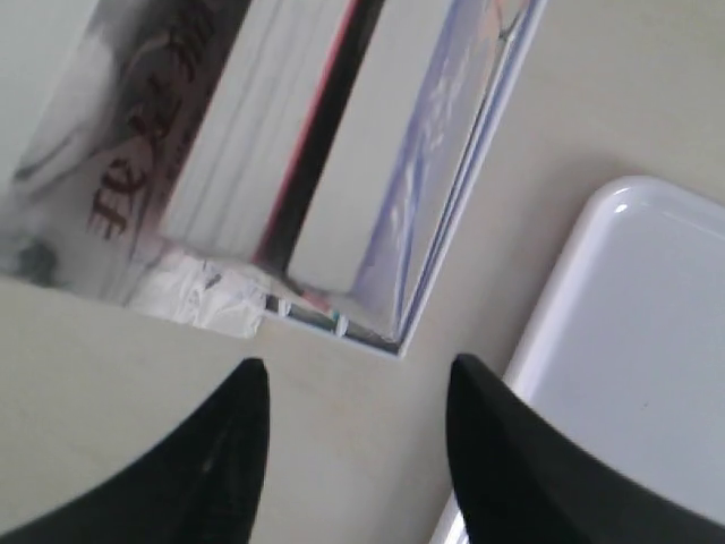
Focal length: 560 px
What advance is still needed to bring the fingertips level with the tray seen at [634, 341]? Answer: 14.4 cm
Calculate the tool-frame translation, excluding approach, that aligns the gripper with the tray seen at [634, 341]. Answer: 13.8 cm to the right; 6.9 cm down
